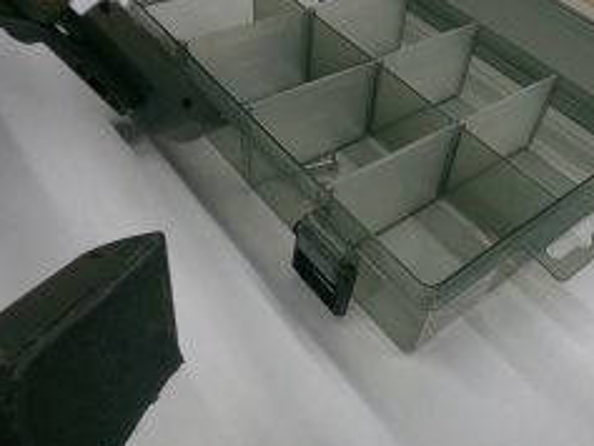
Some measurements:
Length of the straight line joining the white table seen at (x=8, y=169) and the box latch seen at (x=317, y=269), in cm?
~13.8 cm
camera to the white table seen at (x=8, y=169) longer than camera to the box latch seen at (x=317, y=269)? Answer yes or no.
Yes.
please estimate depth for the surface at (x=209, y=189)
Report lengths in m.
0.231 m or so.
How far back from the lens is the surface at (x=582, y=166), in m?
Estimated at 0.237 m.
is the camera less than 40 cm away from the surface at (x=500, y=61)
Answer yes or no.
Yes.
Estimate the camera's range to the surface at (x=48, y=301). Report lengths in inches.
Estimated at 2.7 in.
